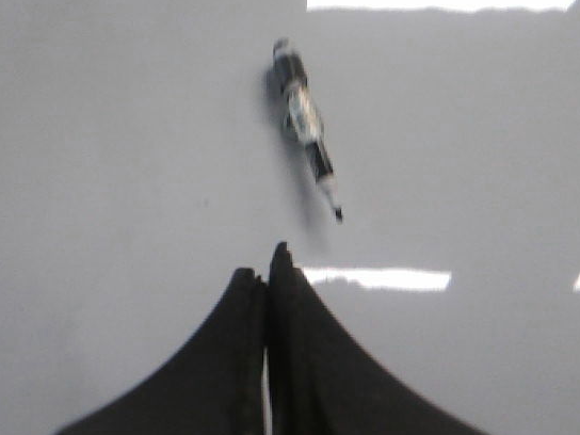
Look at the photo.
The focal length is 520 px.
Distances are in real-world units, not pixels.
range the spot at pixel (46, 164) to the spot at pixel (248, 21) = 7.7 inches
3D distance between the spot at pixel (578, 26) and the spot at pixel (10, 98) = 18.4 inches
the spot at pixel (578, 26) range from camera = 17.6 inches
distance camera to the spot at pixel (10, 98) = 15.4 inches
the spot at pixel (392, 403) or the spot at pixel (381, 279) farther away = the spot at pixel (381, 279)
